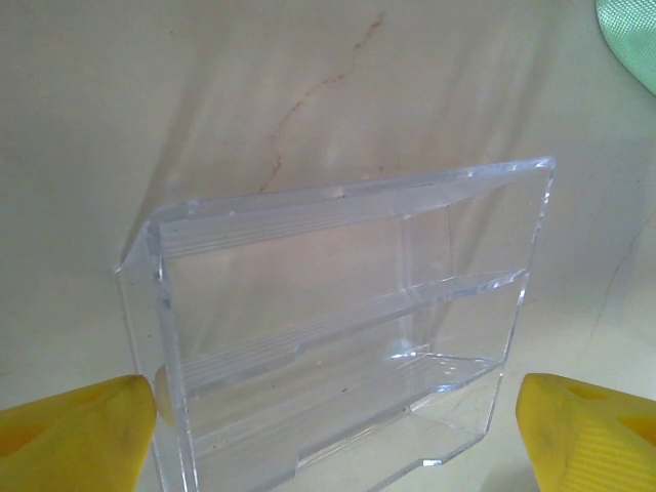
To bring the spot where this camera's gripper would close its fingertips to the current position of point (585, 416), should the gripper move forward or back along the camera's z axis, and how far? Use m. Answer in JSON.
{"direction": "back", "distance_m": 0.024}

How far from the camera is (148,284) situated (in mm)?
116

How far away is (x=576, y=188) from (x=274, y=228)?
19.2cm

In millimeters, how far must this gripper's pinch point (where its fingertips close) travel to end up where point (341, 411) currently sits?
80

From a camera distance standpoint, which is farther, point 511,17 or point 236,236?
point 511,17

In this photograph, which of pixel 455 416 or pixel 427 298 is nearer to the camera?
pixel 427 298

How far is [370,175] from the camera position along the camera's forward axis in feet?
0.497

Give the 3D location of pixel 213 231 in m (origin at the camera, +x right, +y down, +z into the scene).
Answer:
(-0.035, -0.004, 0.124)

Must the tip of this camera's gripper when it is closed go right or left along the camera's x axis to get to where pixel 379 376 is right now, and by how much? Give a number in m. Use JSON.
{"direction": "right", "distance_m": 0.021}

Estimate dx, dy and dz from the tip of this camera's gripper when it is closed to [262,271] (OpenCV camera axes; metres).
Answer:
(-0.023, -0.026, 0.041)

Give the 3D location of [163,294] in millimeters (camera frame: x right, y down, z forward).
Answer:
(-48, 14, 117)

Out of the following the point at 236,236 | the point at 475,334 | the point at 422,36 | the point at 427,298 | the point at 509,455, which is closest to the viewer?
the point at 236,236

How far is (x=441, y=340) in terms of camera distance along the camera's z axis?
0.630ft

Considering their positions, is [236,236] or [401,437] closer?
[236,236]

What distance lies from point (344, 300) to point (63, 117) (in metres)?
0.106

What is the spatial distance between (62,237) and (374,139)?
10.4 cm

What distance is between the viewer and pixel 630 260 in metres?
0.293

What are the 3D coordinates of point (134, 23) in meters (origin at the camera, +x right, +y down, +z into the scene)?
(-0.050, -0.057, 0.103)

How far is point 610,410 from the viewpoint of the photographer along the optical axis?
0.071 m

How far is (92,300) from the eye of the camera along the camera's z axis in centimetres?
11.0

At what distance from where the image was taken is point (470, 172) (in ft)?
0.594

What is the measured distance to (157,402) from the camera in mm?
124

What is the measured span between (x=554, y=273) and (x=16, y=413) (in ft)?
0.824

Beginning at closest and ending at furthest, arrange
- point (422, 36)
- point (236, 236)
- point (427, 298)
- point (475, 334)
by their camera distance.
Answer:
point (236, 236)
point (422, 36)
point (427, 298)
point (475, 334)

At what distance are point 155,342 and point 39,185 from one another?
0.053 m

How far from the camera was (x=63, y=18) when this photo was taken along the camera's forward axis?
0.095m

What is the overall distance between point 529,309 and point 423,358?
8.4 centimetres
